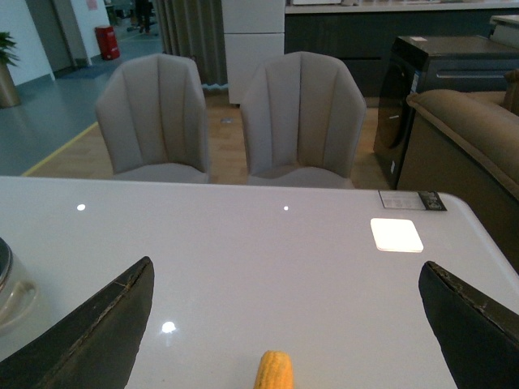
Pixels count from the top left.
Relative to the camera, the corn sits at a depth of 0.35 metres.
To face the corn head-on, the arm should shift in its camera frame down.
